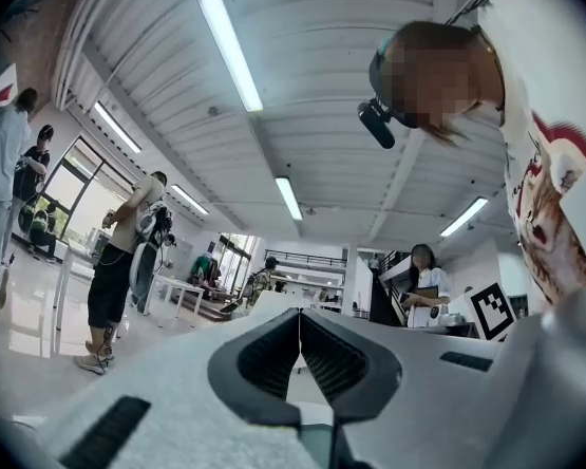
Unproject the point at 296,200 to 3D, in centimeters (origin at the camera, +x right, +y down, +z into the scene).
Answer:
(5.3, -59.4, 270.2)

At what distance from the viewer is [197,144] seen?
90.51 inches

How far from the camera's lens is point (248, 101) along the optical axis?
1231 millimetres

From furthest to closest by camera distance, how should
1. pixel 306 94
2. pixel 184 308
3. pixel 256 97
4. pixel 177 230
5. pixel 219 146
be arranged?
pixel 177 230, pixel 184 308, pixel 219 146, pixel 306 94, pixel 256 97

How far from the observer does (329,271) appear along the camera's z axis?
154.89 inches

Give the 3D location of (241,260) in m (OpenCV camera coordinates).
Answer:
(-2.011, 1.010, 6.004)

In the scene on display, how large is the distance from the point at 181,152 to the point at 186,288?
2.570 meters

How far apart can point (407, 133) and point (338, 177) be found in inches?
48.49

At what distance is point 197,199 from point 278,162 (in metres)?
2.814

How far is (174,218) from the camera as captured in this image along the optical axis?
172.24 inches

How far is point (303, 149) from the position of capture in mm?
2117

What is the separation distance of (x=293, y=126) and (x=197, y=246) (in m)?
5.237

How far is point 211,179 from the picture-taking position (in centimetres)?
317.9

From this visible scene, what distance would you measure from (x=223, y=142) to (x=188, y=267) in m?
4.547

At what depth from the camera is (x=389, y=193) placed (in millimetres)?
2403

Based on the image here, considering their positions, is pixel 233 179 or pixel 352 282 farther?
pixel 352 282

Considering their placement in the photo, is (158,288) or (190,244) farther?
(190,244)

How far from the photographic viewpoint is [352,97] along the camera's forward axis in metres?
1.314

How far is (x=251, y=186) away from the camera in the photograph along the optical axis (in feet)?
10.427

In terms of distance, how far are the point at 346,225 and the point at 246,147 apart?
111.30 inches

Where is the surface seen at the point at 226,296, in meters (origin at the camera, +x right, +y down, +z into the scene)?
(-2.479, 2.307, 5.503)

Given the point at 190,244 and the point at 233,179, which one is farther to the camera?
the point at 190,244

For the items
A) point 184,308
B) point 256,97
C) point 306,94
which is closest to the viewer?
point 256,97
